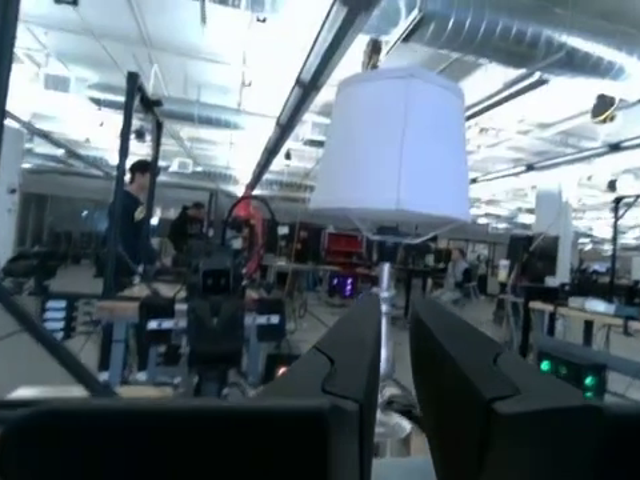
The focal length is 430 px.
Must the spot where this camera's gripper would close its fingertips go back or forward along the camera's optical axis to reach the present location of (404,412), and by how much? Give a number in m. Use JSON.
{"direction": "forward", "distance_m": 0.679}

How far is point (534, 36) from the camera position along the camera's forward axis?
257.6 cm

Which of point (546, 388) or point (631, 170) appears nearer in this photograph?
point (546, 388)

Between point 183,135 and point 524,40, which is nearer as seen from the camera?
point 524,40

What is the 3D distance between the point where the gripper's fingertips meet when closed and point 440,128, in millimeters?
540

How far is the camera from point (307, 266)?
5.229 metres

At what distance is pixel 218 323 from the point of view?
1.949 ft

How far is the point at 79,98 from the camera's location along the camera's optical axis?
4.508m

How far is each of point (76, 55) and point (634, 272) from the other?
18.749 ft

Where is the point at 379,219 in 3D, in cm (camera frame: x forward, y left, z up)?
(61.2, -8.6, 2.9)

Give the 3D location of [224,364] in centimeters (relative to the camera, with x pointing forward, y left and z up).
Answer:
(74.2, 15.8, -20.9)

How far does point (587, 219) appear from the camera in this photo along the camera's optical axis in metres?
4.863

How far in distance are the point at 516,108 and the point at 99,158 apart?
4.282 m

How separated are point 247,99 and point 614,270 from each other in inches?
159.62

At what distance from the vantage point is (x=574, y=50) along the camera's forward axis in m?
2.636

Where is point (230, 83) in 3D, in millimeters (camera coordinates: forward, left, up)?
(4189, 843, 1489)

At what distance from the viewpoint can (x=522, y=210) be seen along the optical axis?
5.250 metres

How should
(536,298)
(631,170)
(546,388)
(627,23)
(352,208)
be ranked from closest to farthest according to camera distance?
(546,388)
(352,208)
(627,23)
(536,298)
(631,170)

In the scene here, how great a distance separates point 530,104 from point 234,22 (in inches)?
105.82

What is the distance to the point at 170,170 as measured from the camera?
499.2 centimetres

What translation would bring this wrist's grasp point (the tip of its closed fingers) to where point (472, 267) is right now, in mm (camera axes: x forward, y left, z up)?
(5233, -1921, -329)

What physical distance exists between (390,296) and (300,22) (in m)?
2.925

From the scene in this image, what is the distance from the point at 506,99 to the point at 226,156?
118.72 inches

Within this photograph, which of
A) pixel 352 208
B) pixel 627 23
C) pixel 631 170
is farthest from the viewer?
pixel 631 170

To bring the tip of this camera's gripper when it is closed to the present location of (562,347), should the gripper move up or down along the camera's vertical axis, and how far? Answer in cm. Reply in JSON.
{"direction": "down", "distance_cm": 90.5}

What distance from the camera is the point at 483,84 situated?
12.157 feet
